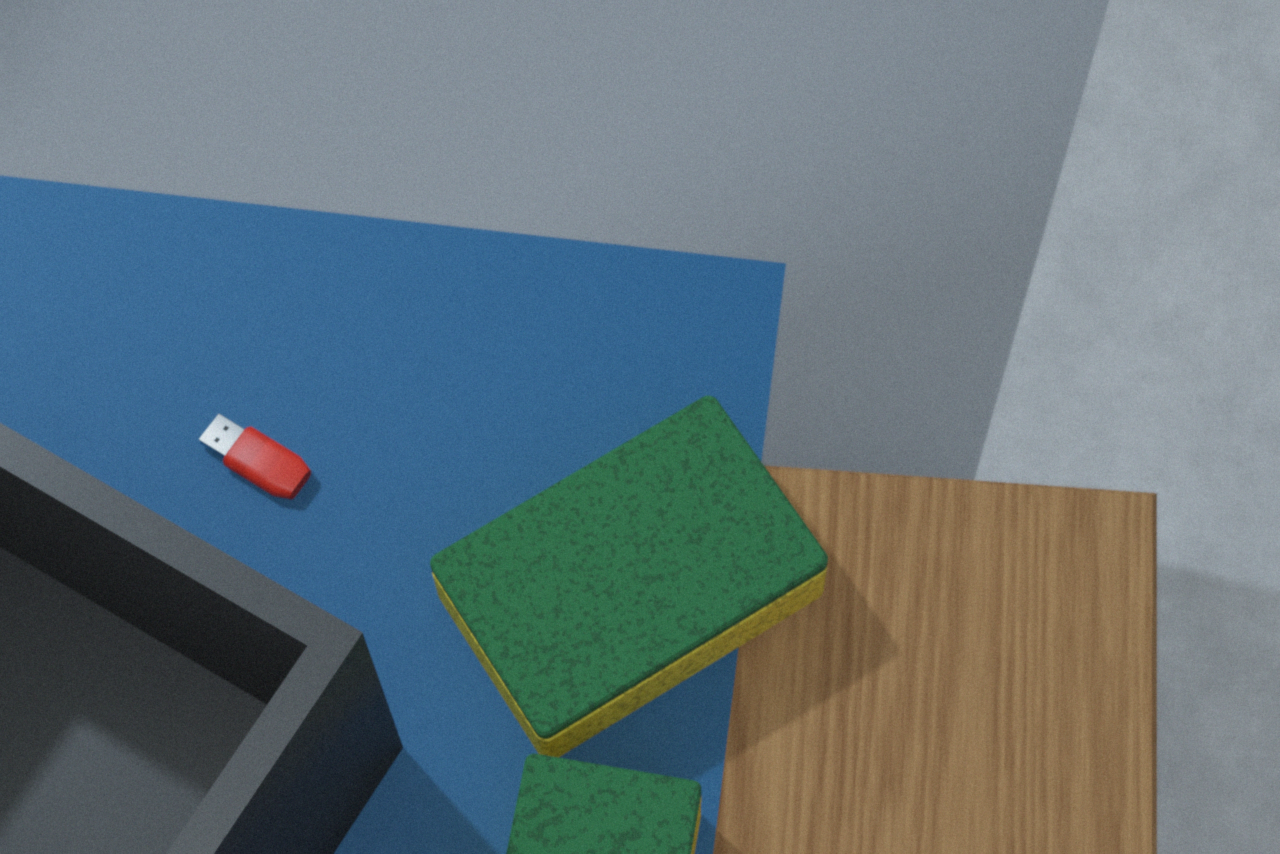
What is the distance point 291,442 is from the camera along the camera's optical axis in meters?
0.901

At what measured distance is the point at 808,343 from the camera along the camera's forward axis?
1566 millimetres

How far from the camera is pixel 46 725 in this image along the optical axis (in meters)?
0.857

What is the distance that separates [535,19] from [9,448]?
21.37 inches

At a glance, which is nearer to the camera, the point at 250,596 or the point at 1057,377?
the point at 250,596

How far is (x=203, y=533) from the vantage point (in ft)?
2.911

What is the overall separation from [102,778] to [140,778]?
0.50 inches

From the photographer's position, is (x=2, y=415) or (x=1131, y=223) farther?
(x=1131, y=223)

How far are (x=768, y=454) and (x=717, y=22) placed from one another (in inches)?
21.23

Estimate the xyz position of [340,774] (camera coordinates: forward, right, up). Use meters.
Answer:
(0.800, -0.095, -0.110)

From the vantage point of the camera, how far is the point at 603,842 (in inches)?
31.68

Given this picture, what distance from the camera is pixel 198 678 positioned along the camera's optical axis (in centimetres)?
86.3

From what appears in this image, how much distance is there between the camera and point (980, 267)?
57.28 inches

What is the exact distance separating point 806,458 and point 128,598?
3.095ft

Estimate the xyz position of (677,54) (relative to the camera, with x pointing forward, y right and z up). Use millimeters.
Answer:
(1271, 19, 187)

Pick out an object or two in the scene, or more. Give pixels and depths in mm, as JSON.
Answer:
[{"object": "sponge", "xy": [629, 576], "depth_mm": 844}]

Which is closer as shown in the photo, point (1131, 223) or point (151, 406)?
point (151, 406)

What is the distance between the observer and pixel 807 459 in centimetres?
173.5
